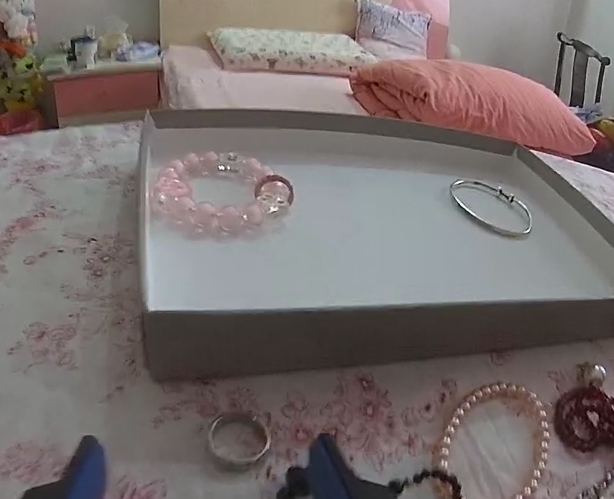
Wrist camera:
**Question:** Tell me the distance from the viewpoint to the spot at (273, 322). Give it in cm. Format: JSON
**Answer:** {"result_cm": 15.2}

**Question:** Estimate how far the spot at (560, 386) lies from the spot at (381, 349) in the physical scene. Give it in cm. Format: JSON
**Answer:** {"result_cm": 10.3}

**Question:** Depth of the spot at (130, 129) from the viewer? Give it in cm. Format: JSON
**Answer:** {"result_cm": 35.9}

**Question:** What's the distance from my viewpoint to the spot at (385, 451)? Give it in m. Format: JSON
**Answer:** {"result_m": 0.152}

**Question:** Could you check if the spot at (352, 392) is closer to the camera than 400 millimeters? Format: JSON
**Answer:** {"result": true}

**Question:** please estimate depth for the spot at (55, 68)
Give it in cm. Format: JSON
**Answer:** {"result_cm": 160.1}

